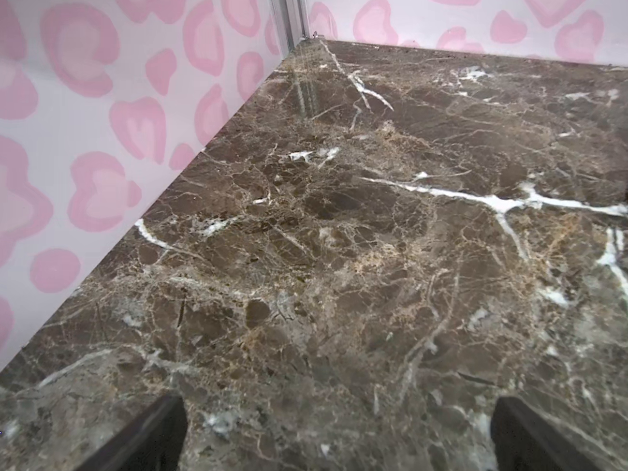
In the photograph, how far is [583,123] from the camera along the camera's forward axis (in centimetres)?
25.2

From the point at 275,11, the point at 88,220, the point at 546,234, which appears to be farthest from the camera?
the point at 275,11

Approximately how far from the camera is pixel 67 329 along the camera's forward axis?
8.98 inches

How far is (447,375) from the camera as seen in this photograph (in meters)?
0.166

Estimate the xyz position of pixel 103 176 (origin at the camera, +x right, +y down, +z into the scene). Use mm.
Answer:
(-181, -48, 295)

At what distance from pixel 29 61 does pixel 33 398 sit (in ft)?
0.672

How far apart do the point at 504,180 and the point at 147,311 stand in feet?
0.868

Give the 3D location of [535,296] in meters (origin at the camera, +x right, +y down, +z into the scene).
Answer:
(0.129, 0.033, 0.180)

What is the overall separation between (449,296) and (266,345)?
11.1 cm

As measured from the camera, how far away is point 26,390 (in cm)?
20.7

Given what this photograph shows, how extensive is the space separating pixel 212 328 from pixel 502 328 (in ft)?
0.555

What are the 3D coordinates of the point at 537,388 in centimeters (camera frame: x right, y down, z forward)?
(11.2, 7.1, 15.5)

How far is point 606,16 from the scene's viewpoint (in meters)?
0.278

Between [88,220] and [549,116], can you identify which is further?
[88,220]

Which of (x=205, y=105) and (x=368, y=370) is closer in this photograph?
(x=368, y=370)

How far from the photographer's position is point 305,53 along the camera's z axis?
15.79 inches

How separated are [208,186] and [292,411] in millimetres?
187

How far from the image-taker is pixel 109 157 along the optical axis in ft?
0.968

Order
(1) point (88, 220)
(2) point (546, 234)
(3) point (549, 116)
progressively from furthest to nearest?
(1) point (88, 220), (3) point (549, 116), (2) point (546, 234)

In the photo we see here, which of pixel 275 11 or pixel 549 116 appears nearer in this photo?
pixel 549 116

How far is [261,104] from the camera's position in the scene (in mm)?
349

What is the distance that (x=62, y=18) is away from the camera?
243mm

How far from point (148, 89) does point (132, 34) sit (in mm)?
41
